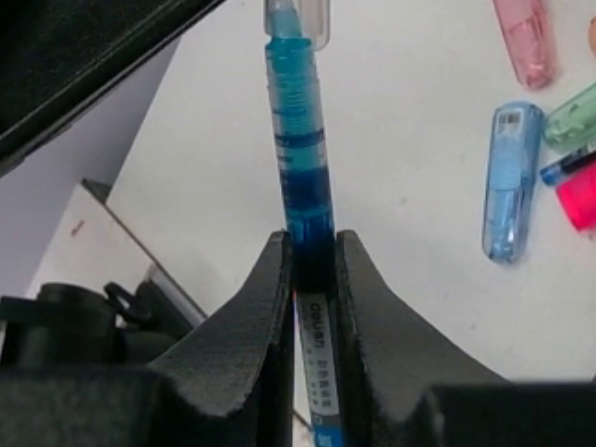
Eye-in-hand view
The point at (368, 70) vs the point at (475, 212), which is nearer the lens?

The point at (475, 212) is closer.

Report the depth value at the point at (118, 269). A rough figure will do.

66 centimetres.

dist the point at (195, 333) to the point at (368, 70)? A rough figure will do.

It comes to 41 centimetres.

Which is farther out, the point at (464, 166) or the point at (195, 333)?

The point at (464, 166) is further.

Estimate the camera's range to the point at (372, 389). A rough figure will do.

7 centimetres from the camera.

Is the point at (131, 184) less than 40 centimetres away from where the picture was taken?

no

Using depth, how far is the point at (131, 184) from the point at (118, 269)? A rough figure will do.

approx 9 centimetres

